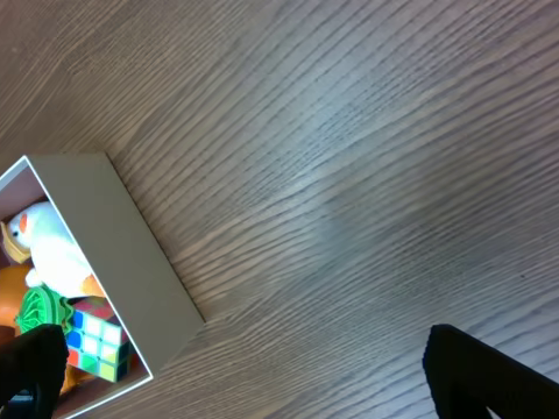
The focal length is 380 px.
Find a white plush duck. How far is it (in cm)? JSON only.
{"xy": [37, 238], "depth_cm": 31.4}
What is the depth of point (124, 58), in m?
0.343
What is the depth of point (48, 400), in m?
0.088
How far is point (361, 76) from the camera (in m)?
0.278
